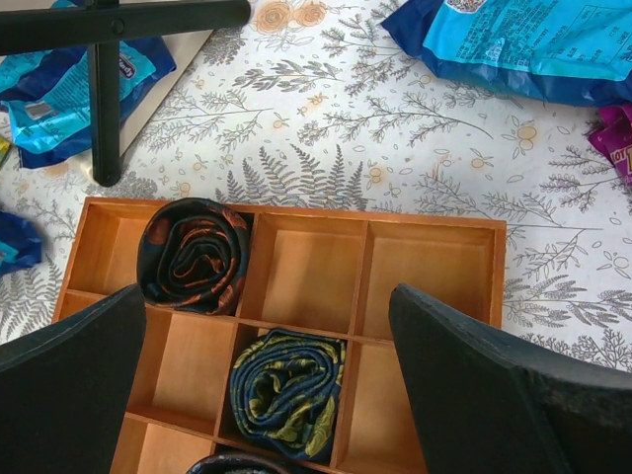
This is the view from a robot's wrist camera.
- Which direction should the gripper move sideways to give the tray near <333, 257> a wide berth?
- left
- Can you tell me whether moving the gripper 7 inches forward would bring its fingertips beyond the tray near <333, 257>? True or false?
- true
